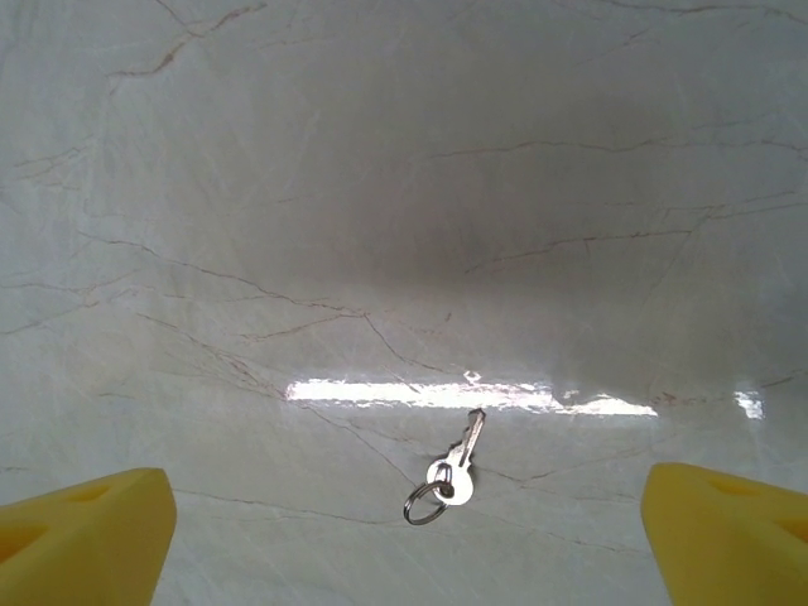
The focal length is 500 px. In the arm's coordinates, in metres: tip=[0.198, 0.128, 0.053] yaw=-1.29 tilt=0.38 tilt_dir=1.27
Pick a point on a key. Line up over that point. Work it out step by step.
Key: at (458, 460)
Going straight down, the gripper lands at: (458, 394)
Gap right in the picture: about 0.001 m
Gap up in the picture: about -0.019 m
Picture right, in the arm's axes = (cos(yaw), sin(yaw)) = (cos(-1.29), sin(-1.29)) = (0.277, -0.961)
Picture up, in the arm's axes = (-sin(yaw), cos(yaw)) = (0.961, 0.277)
Move = gap right * picture right + gap up * picture up = 0.001 * (0.277, -0.961) + (-0.019) * (0.961, 0.277) = (-0.018, -0.006) m
New position = tip + move = (0.198, 0.128) + (-0.018, -0.006) = (0.180, 0.122) m
Length of the move = sqrt((-0.018)^2 + (-0.006)^2) = 0.019 m
Lined up before moving (within 0.02 m)? 0.019 < 0.02, so yes
